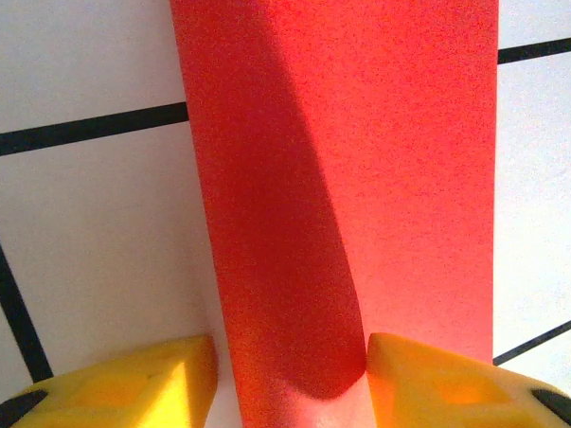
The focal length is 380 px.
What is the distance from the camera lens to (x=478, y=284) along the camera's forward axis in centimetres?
11.9

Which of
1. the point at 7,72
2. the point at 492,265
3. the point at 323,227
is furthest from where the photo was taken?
the point at 492,265

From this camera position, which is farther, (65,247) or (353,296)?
(353,296)

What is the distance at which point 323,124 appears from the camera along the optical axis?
84mm

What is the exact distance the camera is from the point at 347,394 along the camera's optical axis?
0.329 ft

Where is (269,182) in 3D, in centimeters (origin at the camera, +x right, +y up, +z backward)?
(-0.4, 0.7, -8.1)

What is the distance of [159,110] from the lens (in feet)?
0.251

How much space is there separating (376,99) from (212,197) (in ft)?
0.148

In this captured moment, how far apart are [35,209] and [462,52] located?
0.350 feet

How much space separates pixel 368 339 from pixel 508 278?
62 mm

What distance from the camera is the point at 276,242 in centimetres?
8.4

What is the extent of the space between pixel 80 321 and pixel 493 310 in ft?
0.403

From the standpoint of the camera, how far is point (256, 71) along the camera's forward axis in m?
0.075

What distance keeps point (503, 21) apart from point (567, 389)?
0.142 m

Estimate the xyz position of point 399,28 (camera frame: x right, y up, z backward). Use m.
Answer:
(0.027, 0.044, -0.088)

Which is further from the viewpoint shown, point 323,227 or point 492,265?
point 492,265

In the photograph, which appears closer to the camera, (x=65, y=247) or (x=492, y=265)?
(x=65, y=247)

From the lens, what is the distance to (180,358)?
7.6 centimetres

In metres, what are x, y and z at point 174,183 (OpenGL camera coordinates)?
(-0.024, 0.007, -0.080)

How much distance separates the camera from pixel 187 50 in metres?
0.072

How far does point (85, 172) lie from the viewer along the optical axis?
0.074 m

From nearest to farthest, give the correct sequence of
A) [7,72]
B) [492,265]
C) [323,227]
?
[7,72]
[323,227]
[492,265]

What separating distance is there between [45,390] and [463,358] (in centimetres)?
7.8
